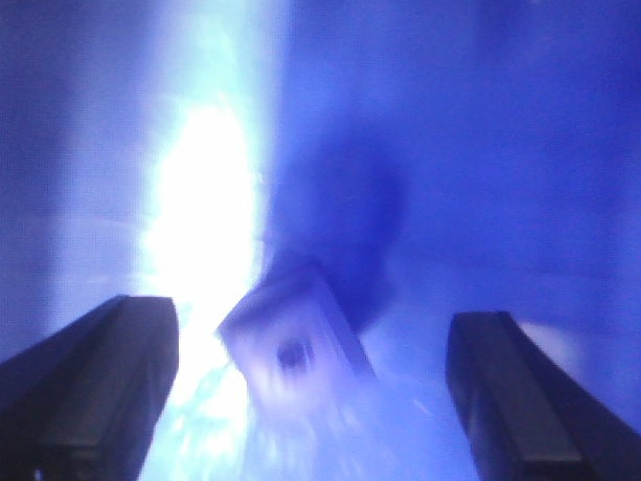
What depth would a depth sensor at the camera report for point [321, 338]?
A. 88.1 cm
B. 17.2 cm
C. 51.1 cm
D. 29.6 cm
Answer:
B. 17.2 cm
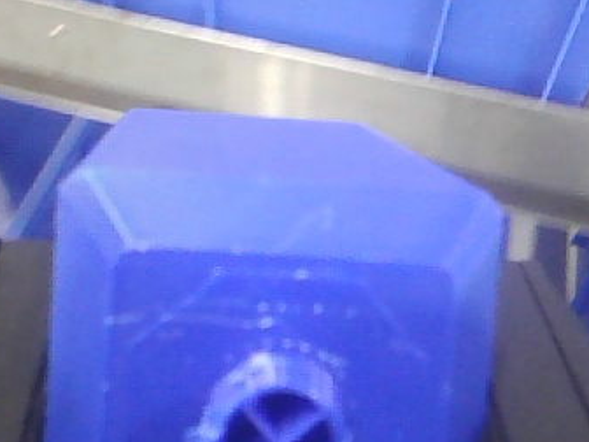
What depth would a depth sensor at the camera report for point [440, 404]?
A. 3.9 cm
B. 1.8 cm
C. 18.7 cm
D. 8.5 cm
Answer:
D. 8.5 cm
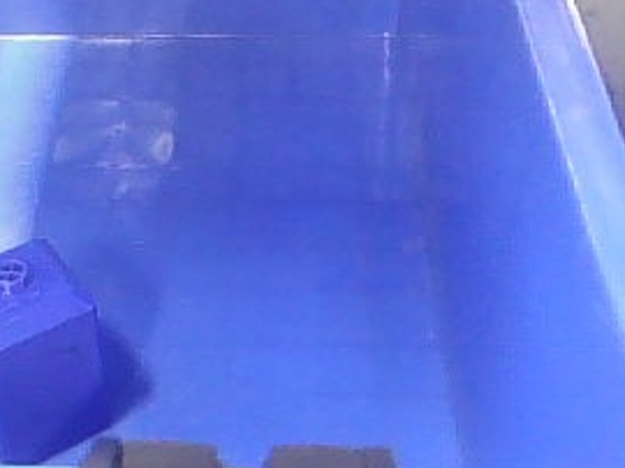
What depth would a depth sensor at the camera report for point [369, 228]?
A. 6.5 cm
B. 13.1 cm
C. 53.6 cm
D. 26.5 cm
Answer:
C. 53.6 cm
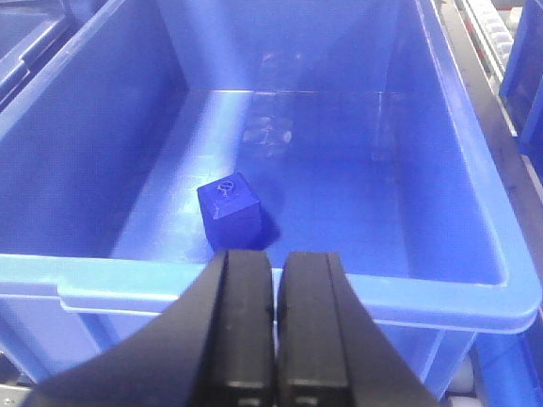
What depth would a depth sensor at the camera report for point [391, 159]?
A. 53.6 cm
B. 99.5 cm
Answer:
A. 53.6 cm
